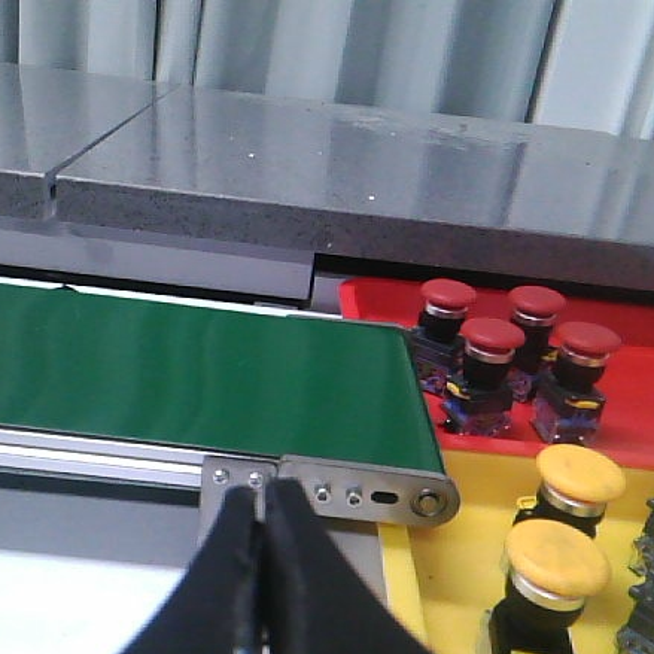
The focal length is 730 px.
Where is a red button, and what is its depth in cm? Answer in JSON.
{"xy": [449, 294], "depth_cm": 49.9}
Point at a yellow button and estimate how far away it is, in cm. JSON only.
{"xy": [548, 551], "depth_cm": 28.3}
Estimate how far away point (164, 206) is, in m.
0.600
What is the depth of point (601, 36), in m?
1.112
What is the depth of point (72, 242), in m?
0.637
